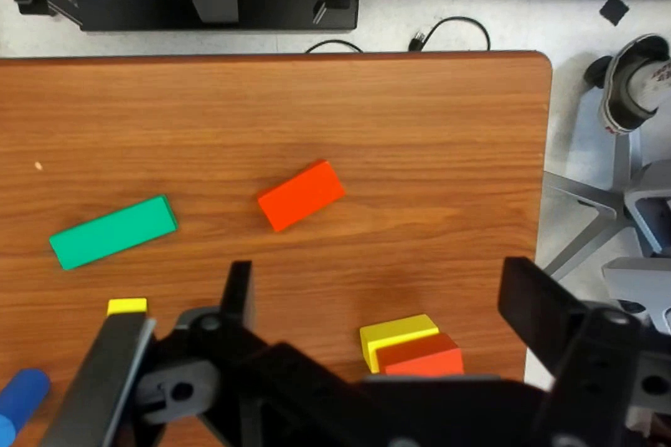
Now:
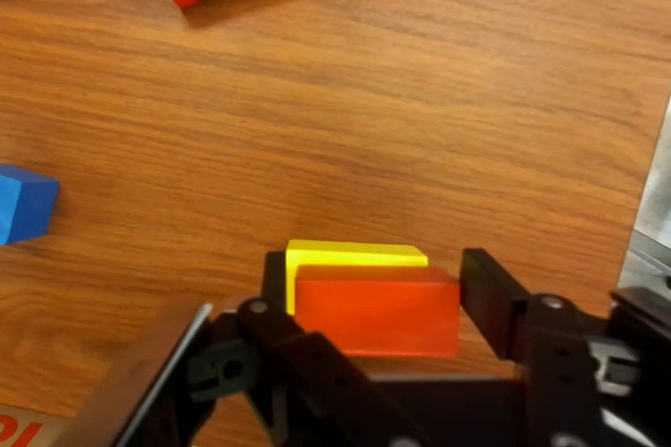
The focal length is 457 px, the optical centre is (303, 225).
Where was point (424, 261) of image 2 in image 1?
[436, 330]
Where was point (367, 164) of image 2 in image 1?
[392, 278]
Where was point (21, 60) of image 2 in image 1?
[188, 272]
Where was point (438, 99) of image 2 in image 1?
[423, 237]
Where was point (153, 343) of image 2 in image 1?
on the gripper
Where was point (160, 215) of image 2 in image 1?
[284, 333]
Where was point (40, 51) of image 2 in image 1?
[198, 265]
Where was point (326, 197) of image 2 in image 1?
[373, 300]
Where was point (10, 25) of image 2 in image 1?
[177, 255]
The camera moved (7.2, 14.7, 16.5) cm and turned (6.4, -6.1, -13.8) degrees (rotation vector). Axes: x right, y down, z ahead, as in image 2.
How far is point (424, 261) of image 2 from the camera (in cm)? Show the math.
Same point in image 1: (436, 330)
Lens distortion: small
With the camera's turn undone = (436, 330) rotated by (-6.4, 6.1, 13.8) degrees = (458, 427)
Shift in y = 427 - 261 = 166 px
Pixels from centre = 427 - 225 = 202 px
Depth = (focal length * move down - pixels from centre * move ahead) / shift = (457 * 14.7 - 202 * 16.5) / 166 = (6717.9 - 3333) / 166 = 3384.9 / 166 = 20.4 cm
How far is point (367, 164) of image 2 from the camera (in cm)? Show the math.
Same point in image 1: (392, 278)
Lens distortion: small
With the camera's turn undone = (392, 278) rotated by (-6.4, 6.1, 13.8) degrees = (423, 359)
Shift in y = 359 - 164 = 195 px
Pixels from centre = 359 - 225 = 134 px
Depth = (focal length * move down - pixels from centre * move ahead) / shift = (457 * 14.7 - 134 * 16.5) / 195 = (6717.9 - 2211) / 195 = 4506.9 / 195 = 23.1 cm
